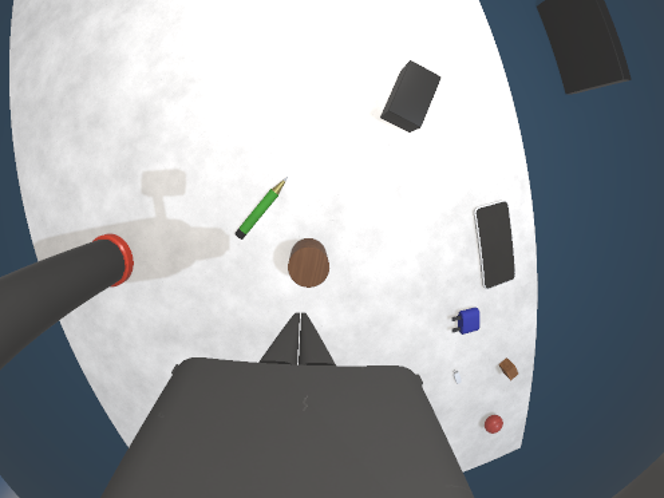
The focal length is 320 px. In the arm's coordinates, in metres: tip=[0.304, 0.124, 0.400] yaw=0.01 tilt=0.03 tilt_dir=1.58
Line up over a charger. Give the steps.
Charger: at (467, 320)
Going straight down, the gripper lands at: (305, 229)
Offset right in the picture ≈ 0.277 m
Offset up in the picture ≈ -0.135 m
Picture right, in the arm's axes = (cos(yaw), sin(yaw)) = (cos(0.01), sin(0.01)) = (1.000, 0.010)
Picture up, in the arm's axes = (-sin(yaw), cos(yaw)) = (-0.010, 1.000)
Move = offset right × picture right + offset up × picture up = 0.277 × (1.000, 0.010) + (-0.135) × (-0.010, 1.000) = (0.278, -0.132) m
New position = tip + move = (0.304, 0.124) + (0.278, -0.132) = (0.582, -0.008) m
Distance to move = √(0.278² + (-0.132)²) = 0.308 m
Lined up before moving (within 0.02 m)? 0.308 ≥ 0.02, so no
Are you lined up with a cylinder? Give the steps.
Cylinder: at (308, 263)
Going straight down, the gripper lands at: (305, 229)
Offset right in the picture ≈ 0.006 m
Offset up in the picture ≈ -0.032 m
Picture right, in the arm's axes = (cos(yaw), sin(yaw)) = (cos(0.01), sin(0.01)) = (1.000, 0.010)
Picture up, in the arm's axes = (-sin(yaw), cos(yaw)) = (-0.010, 1.000)
Move = offset right × picture right + offset up × picture up = 0.006 × (1.000, 0.010) + (-0.032) × (-0.010, 1.000) = (0.006, -0.032) m
New position = tip + move = (0.304, 0.124) + (0.006, -0.032) = (0.310, 0.092) m
Distance to move = √(0.006² + (-0.032)²) = 0.033 m
Lined up (within 0.02 m)? 0.033 ≥ 0.02, so no
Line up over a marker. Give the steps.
Marker: at (260, 210)
Going straight down, the gripper lands at: (305, 229)
Offset right in the picture ≈ -0.066 m
Offset up in the picture ≈ 0.028 m
Picture right, in the arm's axes = (cos(yaw), sin(yaw)) = (cos(0.01), sin(0.01)) = (1.000, 0.010)
Picture up, in the arm's axes = (-sin(yaw), cos(yaw)) = (-0.010, 1.000)
Move = offset right × picture right + offset up × picture up = -0.066 × (1.000, 0.010) + 0.028 × (-0.010, 1.000) = (-0.066, 0.027) m
New position = tip + move = (0.304, 0.124) + (-0.066, 0.027) = (0.238, 0.151) m
Distance to move = √((-0.066)² + 0.027²) = 0.071 m
Lined up before moving (within 0.02 m)? 0.071 ≥ 0.02, so no
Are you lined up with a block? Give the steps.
Block: at (411, 97)
Going straight down, the gripper lands at: (305, 229)
Offset right in the picture ≈ 0.135 m
Offset up in the picture ≈ 0.198 m
Picture right, in the arm's axes = (cos(yaw), sin(yaw)) = (cos(0.01), sin(0.01)) = (1.000, 0.010)
Picture up, in the arm's axes = (-sin(yaw), cos(yaw)) = (-0.010, 1.000)
Move = offset right × picture right + offset up × picture up = 0.135 × (1.000, 0.010) + 0.198 × (-0.010, 1.000) = (0.133, 0.199) m
New position = tip + move = (0.304, 0.124) + (0.133, 0.199) = (0.437, 0.323) m
Distance to move = √(0.133² + 0.199²) = 0.239 m
Lined up (within 0.02 m)? 0.239 ≥ 0.02, so no
